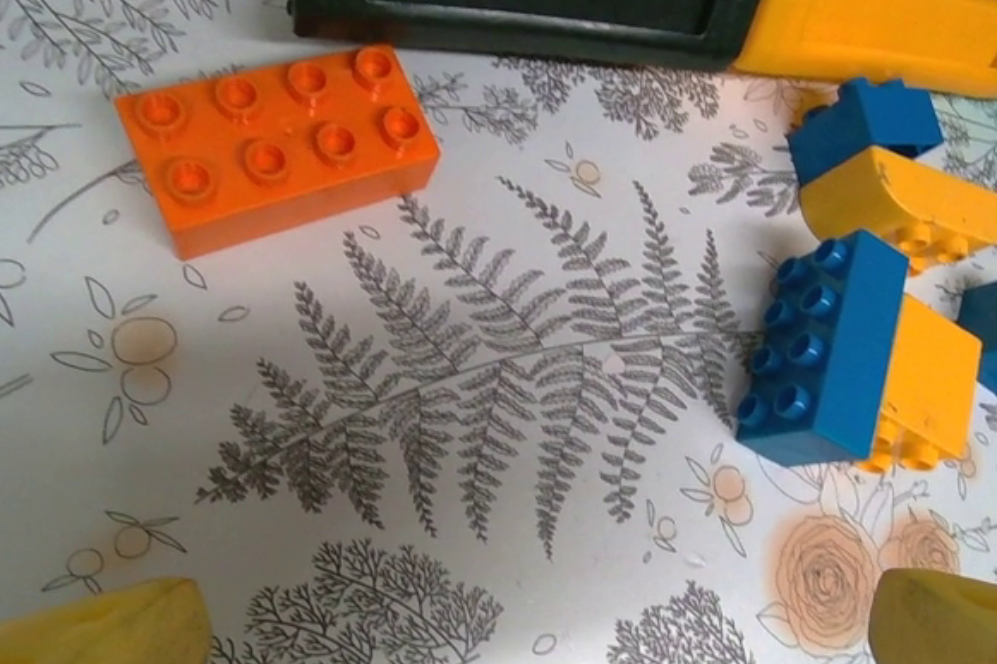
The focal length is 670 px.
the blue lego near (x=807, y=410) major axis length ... 6.7 cm
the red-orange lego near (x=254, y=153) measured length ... 6.2 cm
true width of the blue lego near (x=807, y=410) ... 3.5 cm
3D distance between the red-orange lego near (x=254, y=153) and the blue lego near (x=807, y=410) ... 14.7 cm
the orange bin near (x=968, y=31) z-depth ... 21.2 cm
